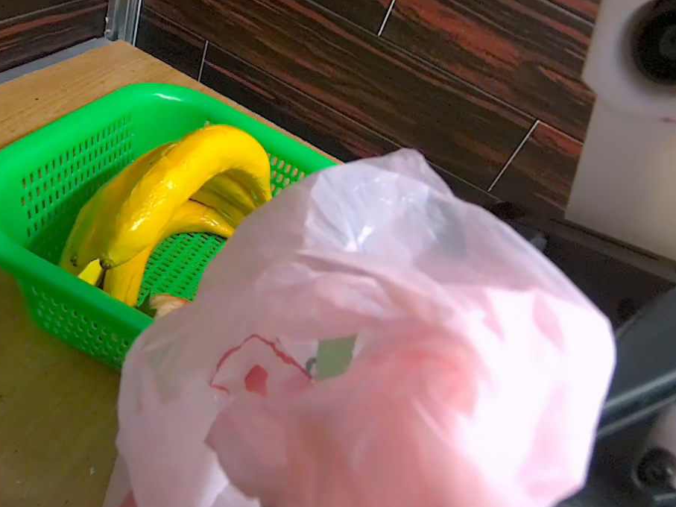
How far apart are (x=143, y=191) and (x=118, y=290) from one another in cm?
7.7

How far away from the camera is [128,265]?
1.130 ft

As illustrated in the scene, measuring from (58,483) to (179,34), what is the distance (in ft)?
2.008

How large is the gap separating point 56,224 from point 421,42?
0.474 meters

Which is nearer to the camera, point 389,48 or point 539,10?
point 539,10

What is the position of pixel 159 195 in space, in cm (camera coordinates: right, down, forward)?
(-11.6, -3.5, 31.2)

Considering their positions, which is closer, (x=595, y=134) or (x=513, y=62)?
(x=595, y=134)

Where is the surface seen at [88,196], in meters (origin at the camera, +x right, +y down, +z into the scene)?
(-0.205, -0.044, 0.391)

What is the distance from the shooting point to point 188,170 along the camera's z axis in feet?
1.090

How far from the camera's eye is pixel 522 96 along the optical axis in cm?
64.0

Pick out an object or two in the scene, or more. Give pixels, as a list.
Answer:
- pink film (400, 415)

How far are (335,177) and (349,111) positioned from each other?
2.002ft

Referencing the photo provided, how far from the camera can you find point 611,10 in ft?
0.417

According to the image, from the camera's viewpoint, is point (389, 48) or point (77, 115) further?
point (389, 48)

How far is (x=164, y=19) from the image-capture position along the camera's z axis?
2.320 feet

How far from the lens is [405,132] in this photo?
0.697 meters

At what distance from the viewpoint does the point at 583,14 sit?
0.584m

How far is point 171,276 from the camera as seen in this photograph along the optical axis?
417mm
